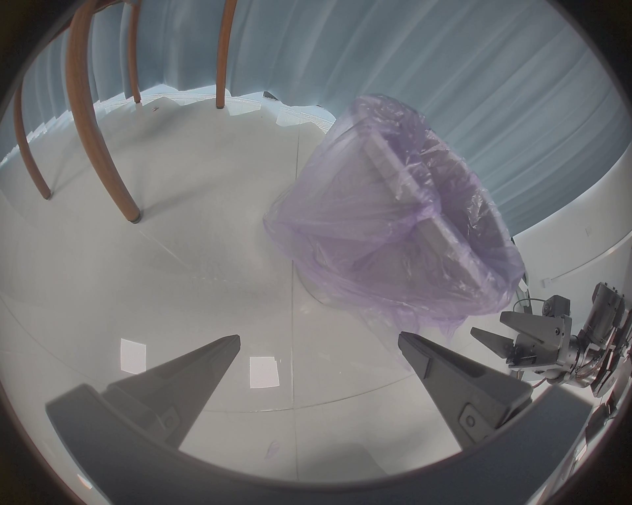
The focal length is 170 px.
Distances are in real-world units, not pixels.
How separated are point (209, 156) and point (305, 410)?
1.702 ft

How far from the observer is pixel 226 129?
14.00 inches

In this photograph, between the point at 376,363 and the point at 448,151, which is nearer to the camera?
the point at 448,151

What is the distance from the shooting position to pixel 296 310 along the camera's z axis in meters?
0.265

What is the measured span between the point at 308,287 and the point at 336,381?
16.8cm

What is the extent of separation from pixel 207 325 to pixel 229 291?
5.9 cm

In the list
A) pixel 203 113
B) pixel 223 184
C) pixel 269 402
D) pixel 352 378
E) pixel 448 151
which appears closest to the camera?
pixel 448 151

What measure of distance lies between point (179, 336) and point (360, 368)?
0.296 meters

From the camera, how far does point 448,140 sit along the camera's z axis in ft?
1.671

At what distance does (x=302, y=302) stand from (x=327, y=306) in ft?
0.151

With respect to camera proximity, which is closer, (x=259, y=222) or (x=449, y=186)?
(x=449, y=186)

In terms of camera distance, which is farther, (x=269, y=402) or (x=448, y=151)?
(x=269, y=402)

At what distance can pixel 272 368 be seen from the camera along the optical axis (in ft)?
0.714

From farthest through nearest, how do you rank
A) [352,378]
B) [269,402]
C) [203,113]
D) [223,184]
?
1. [203,113]
2. [223,184]
3. [352,378]
4. [269,402]

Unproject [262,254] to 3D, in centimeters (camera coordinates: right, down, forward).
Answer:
(-9.0, 0.1, 27.8)

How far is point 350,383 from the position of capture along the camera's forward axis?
0.809ft

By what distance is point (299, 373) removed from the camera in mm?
228

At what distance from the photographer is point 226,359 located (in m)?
0.075

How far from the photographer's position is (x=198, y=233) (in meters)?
0.248

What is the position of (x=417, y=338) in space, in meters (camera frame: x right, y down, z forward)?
(0.053, 0.045, 0.075)

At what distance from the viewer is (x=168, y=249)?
21.9cm

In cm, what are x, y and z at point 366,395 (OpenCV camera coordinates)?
(9.1, 25.8, 24.5)

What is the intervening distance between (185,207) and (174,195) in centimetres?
3.9
